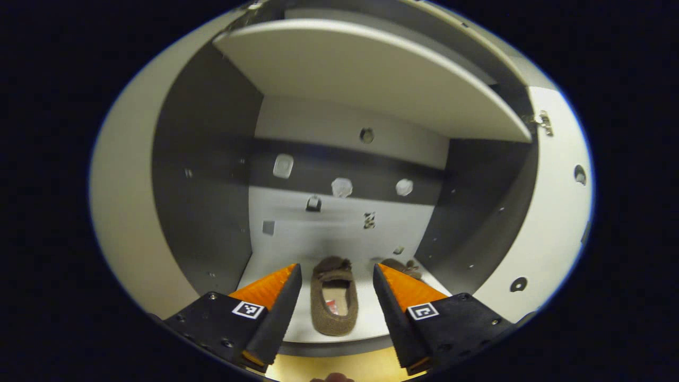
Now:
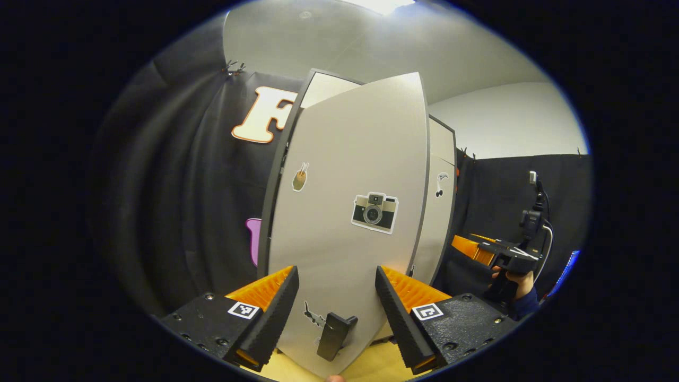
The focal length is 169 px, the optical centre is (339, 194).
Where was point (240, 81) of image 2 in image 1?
out of view
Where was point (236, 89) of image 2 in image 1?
out of view
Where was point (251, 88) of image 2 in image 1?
out of view
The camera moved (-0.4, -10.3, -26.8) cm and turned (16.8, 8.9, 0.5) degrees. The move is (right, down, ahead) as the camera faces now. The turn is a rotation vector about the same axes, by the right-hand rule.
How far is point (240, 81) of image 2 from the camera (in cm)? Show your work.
In image 1: out of view, so can't triangulate
Depth ≈ 52.3 cm
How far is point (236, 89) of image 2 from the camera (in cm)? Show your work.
In image 1: out of view, so can't triangulate
Depth ≈ 51.4 cm
